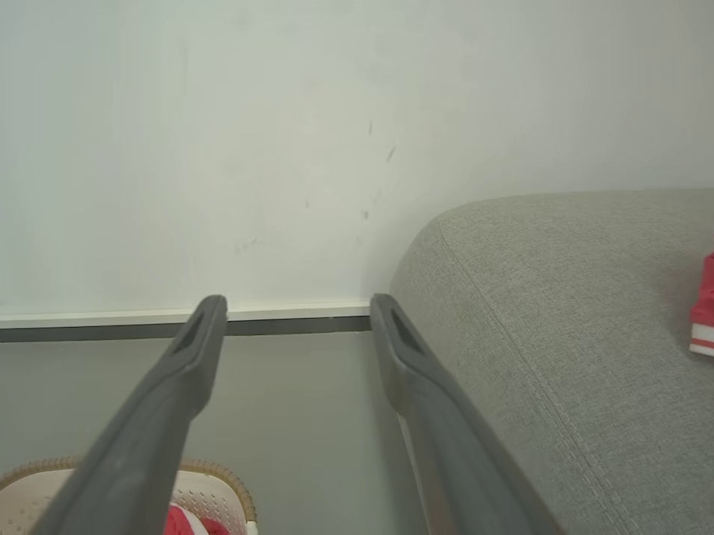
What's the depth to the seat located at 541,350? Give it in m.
0.252 meters or so.
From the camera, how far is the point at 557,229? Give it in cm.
34.5 centimeters or so.
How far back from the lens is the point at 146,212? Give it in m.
0.513 meters or so.
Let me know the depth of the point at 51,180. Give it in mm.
Looks like 471 millimeters.
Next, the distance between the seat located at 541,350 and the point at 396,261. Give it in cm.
My estimate is 36.4 centimeters.
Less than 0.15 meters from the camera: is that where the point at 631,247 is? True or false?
False.
